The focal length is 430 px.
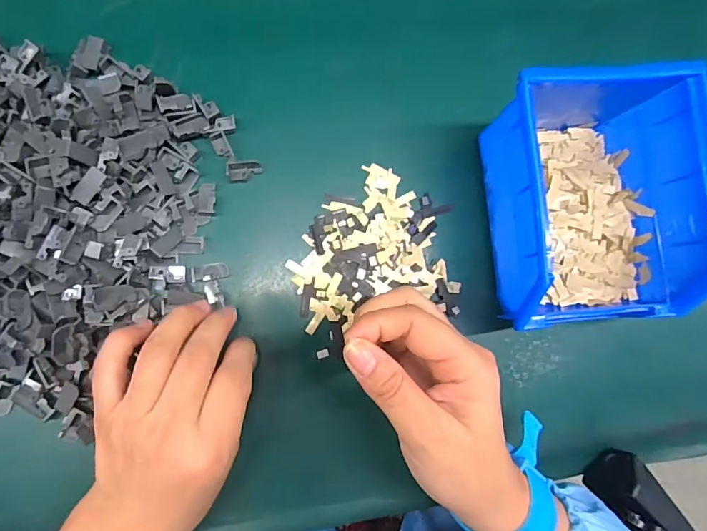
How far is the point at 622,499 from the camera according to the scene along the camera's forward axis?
0.940 ft

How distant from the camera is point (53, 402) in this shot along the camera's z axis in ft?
0.765

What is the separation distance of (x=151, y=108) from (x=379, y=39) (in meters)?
0.156

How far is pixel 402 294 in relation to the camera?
9.09 inches

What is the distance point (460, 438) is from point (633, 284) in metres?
0.180

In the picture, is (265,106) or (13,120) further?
(265,106)

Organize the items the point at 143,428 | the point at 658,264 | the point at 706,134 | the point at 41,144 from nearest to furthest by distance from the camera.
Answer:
the point at 143,428 < the point at 41,144 < the point at 706,134 < the point at 658,264

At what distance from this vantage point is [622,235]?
0.293 metres

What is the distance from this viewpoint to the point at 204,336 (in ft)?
0.707

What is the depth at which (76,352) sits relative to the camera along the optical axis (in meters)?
0.229

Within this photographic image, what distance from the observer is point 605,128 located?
1.034 feet

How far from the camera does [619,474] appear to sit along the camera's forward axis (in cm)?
29.2

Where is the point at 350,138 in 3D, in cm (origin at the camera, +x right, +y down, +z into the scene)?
(-0.3, -9.0, 30.6)

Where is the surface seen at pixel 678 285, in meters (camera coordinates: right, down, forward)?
(0.190, 0.012, 0.276)

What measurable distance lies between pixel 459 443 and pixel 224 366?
0.385ft

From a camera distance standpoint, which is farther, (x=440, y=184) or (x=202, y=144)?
(x=440, y=184)

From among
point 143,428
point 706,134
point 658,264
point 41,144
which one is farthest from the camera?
point 658,264

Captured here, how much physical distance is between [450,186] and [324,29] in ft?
0.446

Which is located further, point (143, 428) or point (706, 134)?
point (706, 134)

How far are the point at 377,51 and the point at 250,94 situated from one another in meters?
0.090

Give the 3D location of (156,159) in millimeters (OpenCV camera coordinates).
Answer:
(-121, -65, 253)

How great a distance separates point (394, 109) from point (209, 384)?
0.215 meters

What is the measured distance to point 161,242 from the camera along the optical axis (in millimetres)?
254
